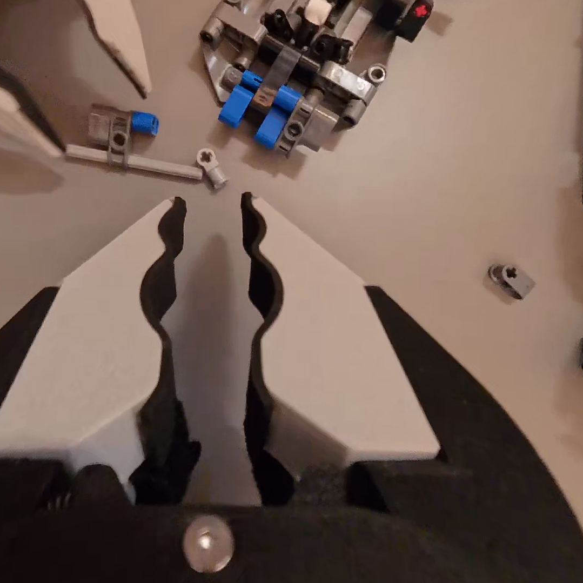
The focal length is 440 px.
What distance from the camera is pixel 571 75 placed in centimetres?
20.2

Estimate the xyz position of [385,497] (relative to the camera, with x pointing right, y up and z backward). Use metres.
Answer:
(0.011, -0.026, -0.065)

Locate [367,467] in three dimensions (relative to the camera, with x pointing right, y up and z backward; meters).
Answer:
(0.009, -0.024, -0.068)

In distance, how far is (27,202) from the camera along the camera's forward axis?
156 mm

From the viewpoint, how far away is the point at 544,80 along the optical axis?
7.88 inches

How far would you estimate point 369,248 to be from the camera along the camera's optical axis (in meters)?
0.184

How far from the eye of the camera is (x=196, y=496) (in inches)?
6.69

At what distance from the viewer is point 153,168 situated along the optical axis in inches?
6.39

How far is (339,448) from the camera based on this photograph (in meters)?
0.069

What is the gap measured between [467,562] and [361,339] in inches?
1.46

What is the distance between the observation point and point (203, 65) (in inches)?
6.71

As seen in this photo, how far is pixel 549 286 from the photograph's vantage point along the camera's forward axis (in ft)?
0.653

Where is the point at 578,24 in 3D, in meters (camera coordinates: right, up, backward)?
(0.121, 0.119, -0.203)
